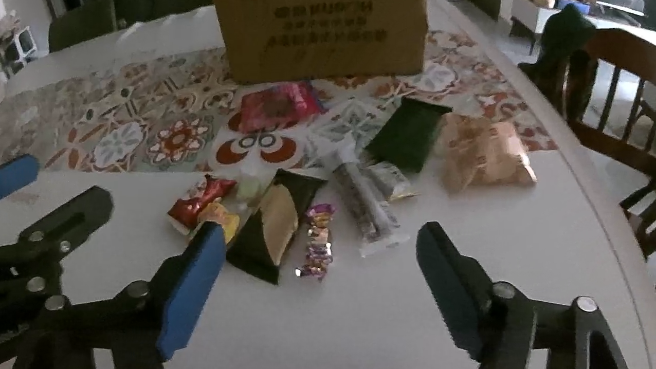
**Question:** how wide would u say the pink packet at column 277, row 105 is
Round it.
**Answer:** 4 cm

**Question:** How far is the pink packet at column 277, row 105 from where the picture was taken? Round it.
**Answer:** 31 cm

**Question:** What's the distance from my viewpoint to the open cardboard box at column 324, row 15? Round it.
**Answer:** 31 cm

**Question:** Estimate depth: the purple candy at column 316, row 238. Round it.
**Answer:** 19 cm

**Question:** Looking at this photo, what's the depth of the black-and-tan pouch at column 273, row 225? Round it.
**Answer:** 20 cm

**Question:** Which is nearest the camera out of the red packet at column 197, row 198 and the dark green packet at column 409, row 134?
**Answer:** the red packet

